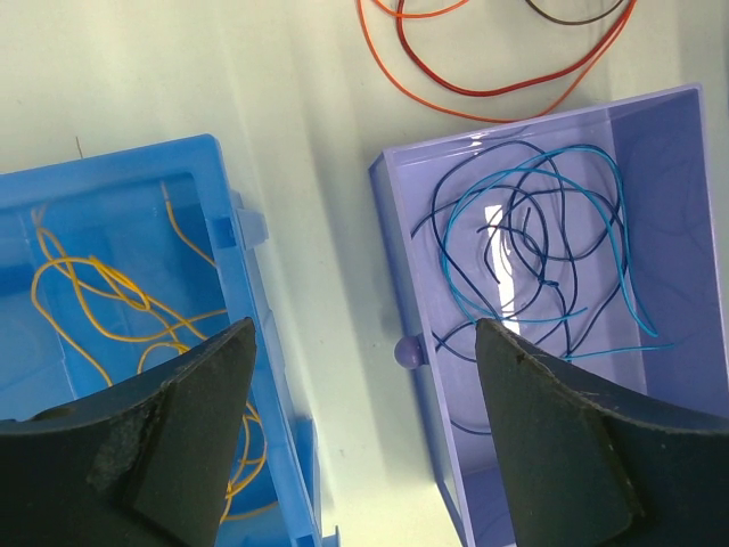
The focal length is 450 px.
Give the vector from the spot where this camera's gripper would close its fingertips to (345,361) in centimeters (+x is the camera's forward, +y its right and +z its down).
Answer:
(14.4, -1.3, 3.8)

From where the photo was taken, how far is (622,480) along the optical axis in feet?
0.21

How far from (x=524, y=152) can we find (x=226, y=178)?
199 millimetres

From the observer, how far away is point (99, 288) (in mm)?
264

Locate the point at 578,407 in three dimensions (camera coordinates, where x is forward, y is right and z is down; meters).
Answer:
(0.077, 0.037, 0.023)

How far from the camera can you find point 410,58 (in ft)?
0.90

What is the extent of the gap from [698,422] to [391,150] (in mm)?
169

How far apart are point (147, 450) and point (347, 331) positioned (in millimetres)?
215

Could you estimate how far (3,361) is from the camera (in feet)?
0.73

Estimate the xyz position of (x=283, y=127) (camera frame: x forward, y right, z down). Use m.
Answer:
(0.270, -0.052, -0.091)

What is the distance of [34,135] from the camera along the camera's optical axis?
0.25 m

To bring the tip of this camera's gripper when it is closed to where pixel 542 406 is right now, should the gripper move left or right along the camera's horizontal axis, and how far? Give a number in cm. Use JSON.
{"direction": "right", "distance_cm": 3.8}

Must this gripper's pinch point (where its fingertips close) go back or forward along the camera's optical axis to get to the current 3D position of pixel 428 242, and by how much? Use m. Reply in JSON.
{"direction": "forward", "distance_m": 0.136}

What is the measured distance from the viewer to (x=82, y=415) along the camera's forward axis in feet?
0.24

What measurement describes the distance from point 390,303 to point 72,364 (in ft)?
0.65

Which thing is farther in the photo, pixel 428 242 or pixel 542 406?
pixel 428 242

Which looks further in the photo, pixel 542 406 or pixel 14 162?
pixel 14 162

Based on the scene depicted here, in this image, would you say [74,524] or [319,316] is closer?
[74,524]

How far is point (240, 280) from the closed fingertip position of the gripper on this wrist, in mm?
53

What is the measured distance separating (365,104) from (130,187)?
0.16 meters

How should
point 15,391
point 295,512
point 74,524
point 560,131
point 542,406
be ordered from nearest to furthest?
point 74,524 < point 542,406 < point 295,512 < point 15,391 < point 560,131

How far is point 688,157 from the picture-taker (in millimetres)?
238

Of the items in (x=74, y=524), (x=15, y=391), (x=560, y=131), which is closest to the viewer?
(x=74, y=524)

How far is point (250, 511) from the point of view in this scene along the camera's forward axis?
11.54 inches

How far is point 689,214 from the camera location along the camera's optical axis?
24.6 centimetres

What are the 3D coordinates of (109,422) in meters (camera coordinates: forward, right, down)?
(0.068, -0.040, 0.022)

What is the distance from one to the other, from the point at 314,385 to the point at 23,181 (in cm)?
19.3
